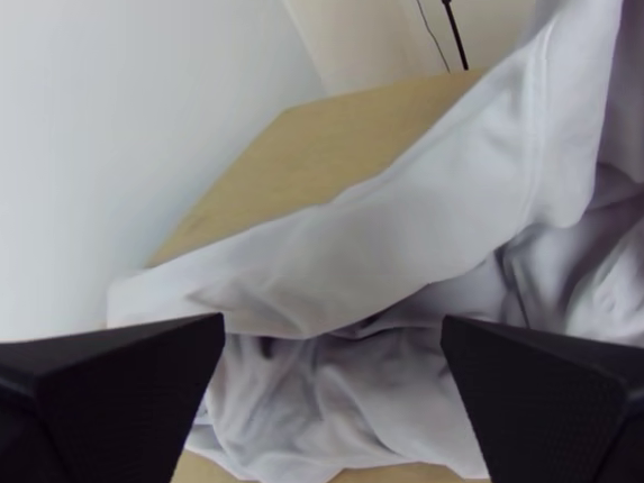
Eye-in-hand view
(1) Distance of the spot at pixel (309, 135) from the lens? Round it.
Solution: 54 centimeters
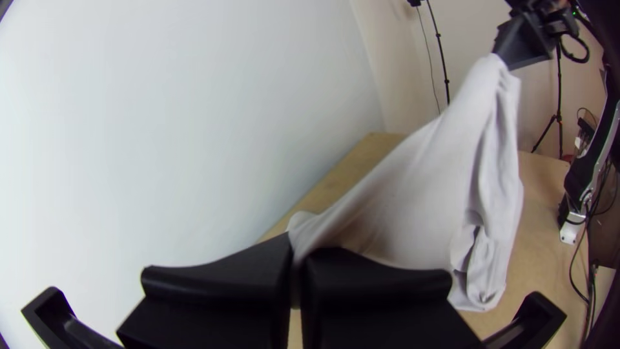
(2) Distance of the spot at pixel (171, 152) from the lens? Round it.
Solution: 38 centimeters
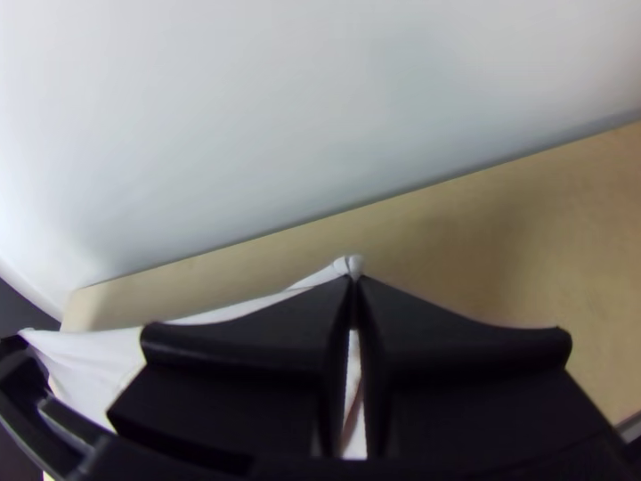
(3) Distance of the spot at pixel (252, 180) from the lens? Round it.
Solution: 31 centimeters
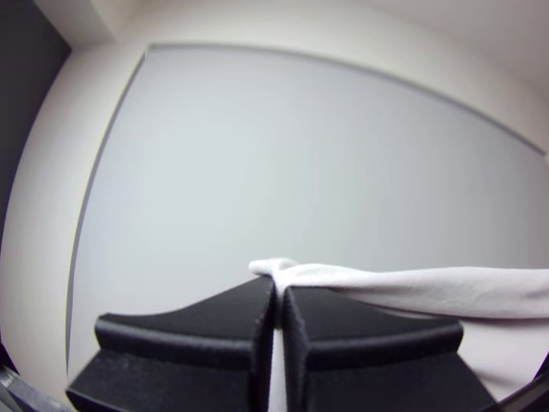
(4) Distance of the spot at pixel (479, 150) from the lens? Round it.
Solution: 73 centimeters
